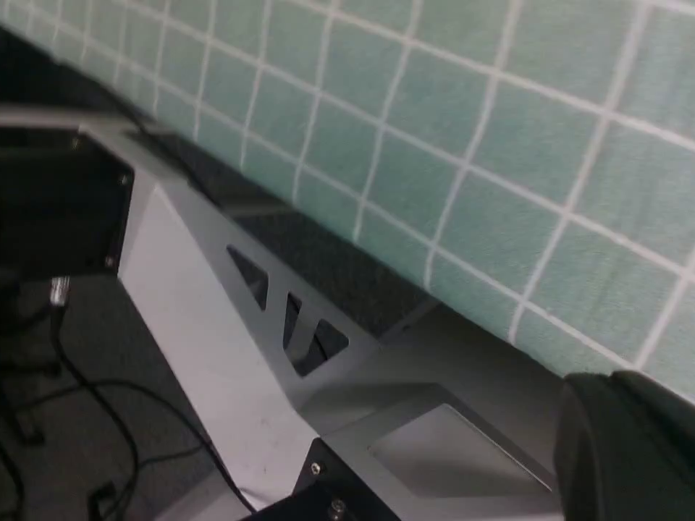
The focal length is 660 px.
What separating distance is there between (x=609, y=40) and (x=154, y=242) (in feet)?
1.211

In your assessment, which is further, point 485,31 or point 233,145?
point 233,145

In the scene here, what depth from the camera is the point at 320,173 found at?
345mm

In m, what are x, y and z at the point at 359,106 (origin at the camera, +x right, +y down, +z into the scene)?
(0.006, -0.075, 0.320)

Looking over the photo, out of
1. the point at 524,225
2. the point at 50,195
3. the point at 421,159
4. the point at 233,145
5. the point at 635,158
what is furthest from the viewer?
the point at 50,195

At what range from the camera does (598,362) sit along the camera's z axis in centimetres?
25.5

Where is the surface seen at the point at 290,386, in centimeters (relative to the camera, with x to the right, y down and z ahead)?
(-4.3, 9.5, 49.4)

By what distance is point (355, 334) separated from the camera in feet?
1.945

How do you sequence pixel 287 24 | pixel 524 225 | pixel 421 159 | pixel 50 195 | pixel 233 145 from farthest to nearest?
pixel 50 195, pixel 233 145, pixel 287 24, pixel 421 159, pixel 524 225

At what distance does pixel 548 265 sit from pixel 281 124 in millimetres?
169

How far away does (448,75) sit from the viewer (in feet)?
0.933

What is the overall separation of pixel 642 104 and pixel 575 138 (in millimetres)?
26

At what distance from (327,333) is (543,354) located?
1.137 ft

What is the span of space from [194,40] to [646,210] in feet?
0.937

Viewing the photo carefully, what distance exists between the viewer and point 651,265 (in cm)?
23.8

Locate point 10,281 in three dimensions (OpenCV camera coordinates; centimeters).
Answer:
(-23.0, 1.4, 44.9)

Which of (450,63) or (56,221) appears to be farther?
(56,221)

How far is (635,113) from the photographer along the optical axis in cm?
23.5

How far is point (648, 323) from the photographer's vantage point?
24.1 centimetres

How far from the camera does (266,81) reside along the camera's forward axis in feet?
1.196

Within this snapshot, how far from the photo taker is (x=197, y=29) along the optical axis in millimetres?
400

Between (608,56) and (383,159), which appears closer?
(608,56)

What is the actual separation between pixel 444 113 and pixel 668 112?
9.2 cm
